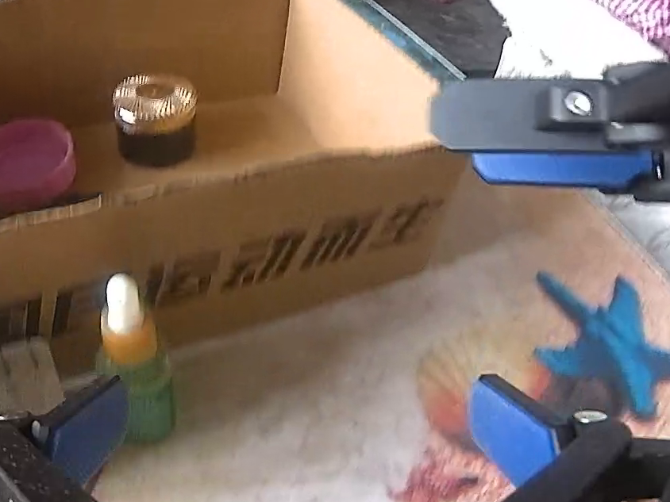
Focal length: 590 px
What width must the gripper clear to close on the gold patterned lid at (145, 102)?
A: 10.3 cm B: 5.6 cm
=> B
farther from camera: the gold patterned lid at (145, 102) or the cardboard box at (313, 188)?
A: the cardboard box B: the gold patterned lid
=> B
what depth is the pink bowl at (26, 156) at
A: 20.3 cm B: 37.6 cm
=> B
